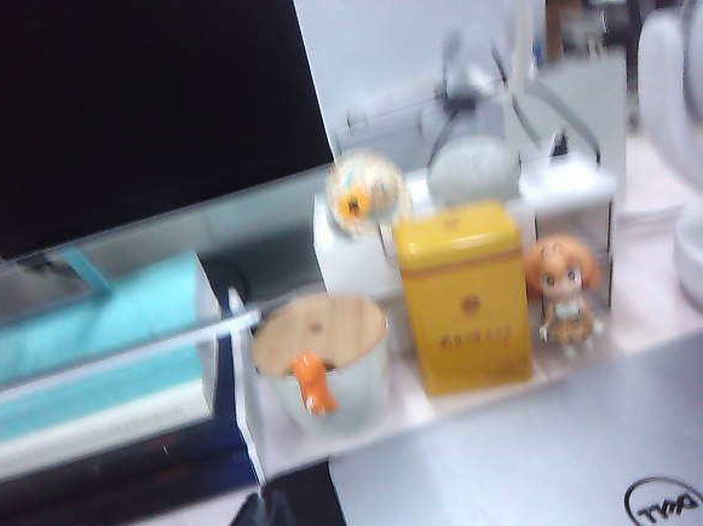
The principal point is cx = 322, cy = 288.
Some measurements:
To reach the laptop, what x, y, z offset in meters should be added to the fingertip position? Axes are the camera's: x forward, y right, z down. -> [0.237, 0.156, 0.078]
